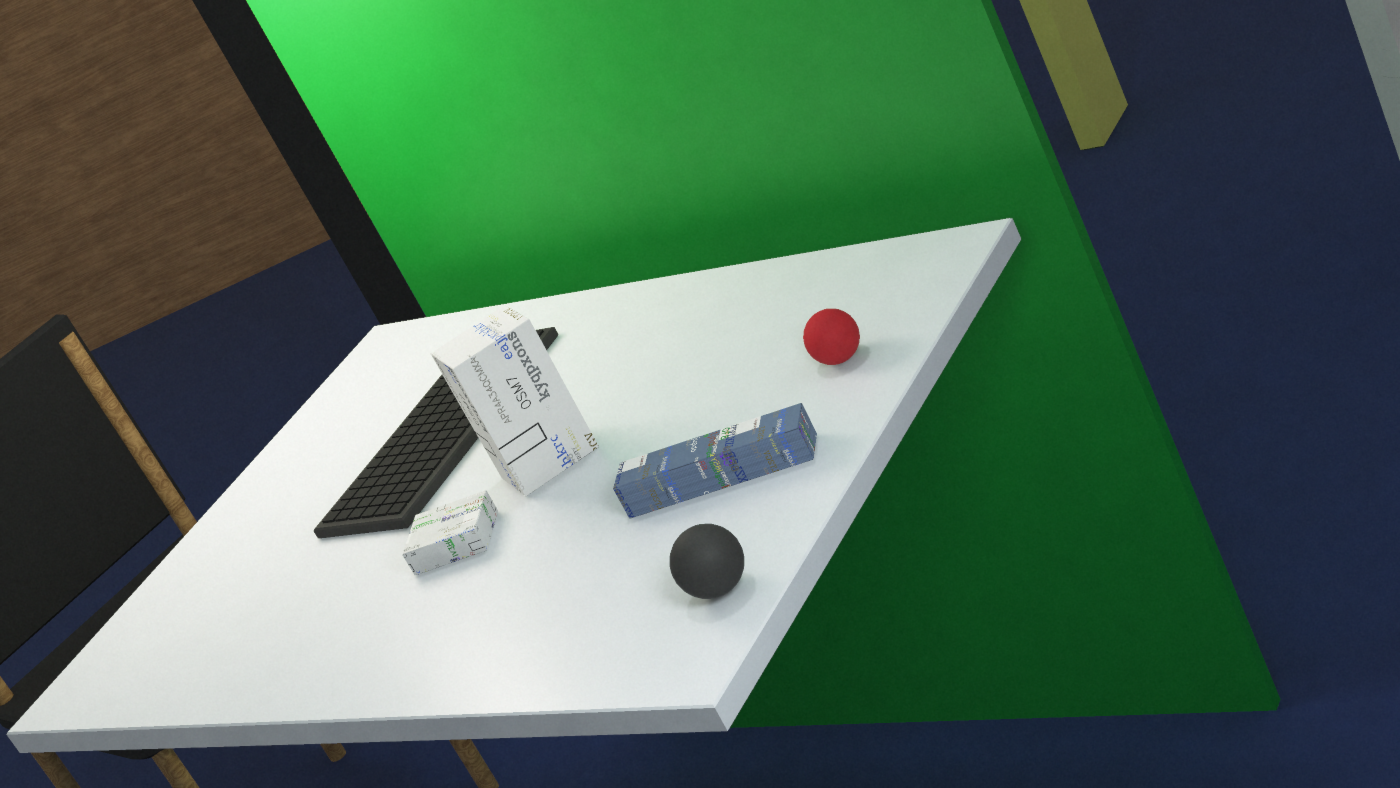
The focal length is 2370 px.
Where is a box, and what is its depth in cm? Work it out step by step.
Position in the image: (716, 460)
Edge pixels: (616, 492), (814, 428)
Size in the image = √((814 - 616)² + (492 - 428)²) = 208 px
Actual size ≈ 20.2 cm
Depth = focal length × actual size / size in the image = 2370 × 20.2 / 208 = 230.2 cm
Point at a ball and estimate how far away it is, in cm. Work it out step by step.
Position in the image: (831, 336)
Edge pixels: (803, 336), (859, 336)
Size in the image = 859 - 803 = 56 px
Actual size ≈ 5.5 cm
Depth = focal length × actual size / size in the image = 2370 × 5.5 / 56 = 232.8 cm
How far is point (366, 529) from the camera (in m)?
2.514
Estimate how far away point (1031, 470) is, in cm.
282.4
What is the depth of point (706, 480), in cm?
226.1
